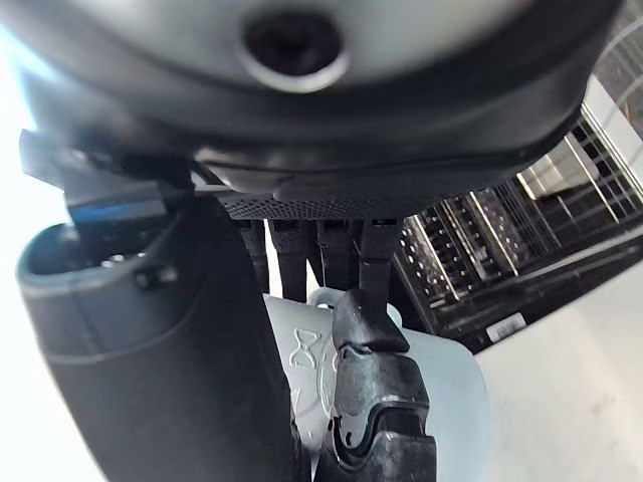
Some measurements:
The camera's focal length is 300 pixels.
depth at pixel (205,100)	4.4cm
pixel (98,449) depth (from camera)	5.1cm
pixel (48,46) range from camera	3.8cm
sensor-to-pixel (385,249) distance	12.7cm
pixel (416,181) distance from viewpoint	6.3cm
